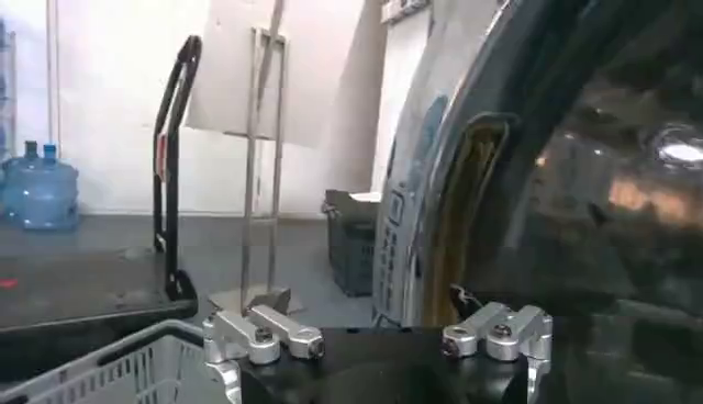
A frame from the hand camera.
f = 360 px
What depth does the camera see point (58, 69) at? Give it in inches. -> 90.9 inches
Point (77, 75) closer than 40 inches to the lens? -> No
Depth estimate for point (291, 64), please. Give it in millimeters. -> 1306 millimeters
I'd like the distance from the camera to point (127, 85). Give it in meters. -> 2.495 meters
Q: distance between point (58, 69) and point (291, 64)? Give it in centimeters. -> 200.9 centimeters
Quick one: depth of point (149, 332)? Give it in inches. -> 28.9 inches
